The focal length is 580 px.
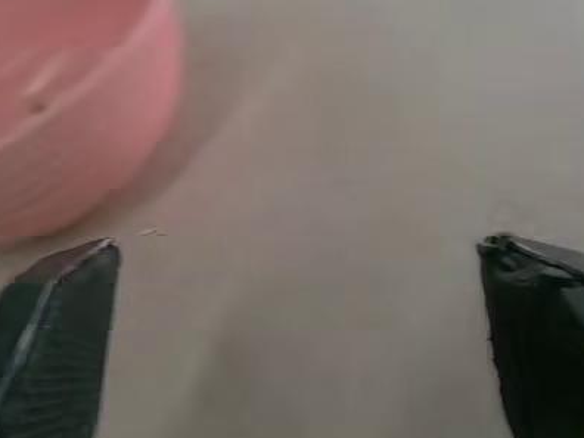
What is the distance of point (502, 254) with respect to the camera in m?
0.095

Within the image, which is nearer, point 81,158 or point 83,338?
point 83,338

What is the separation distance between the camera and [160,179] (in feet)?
0.661

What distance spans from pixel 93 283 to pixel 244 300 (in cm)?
6.8

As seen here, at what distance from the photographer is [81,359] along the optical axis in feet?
0.251

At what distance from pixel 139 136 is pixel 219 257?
5.3 cm

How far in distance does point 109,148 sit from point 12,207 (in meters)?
0.034

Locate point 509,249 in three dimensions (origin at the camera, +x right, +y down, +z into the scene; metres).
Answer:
(0.034, 0.005, 0.095)

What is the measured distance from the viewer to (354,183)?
0.172 metres

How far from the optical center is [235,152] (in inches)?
7.88

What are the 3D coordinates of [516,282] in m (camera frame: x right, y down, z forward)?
(0.032, 0.009, 0.086)

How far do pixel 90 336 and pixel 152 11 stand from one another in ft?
0.422

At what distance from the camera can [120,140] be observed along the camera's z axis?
0.180 meters

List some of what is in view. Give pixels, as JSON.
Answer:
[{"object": "bowl", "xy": [2, 109]}]

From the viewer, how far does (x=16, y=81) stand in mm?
244

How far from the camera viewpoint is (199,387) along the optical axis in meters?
0.127
